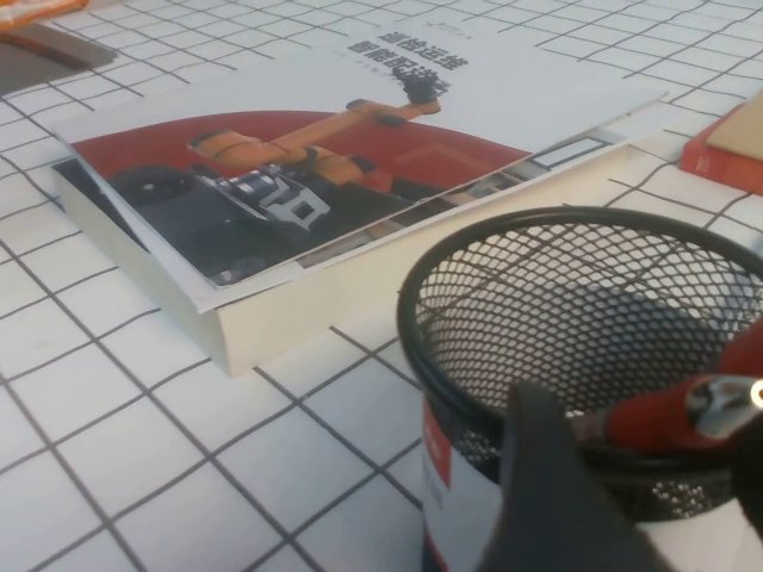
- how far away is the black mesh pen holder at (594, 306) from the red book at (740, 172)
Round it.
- 9 in
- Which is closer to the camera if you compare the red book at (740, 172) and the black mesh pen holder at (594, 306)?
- the black mesh pen holder
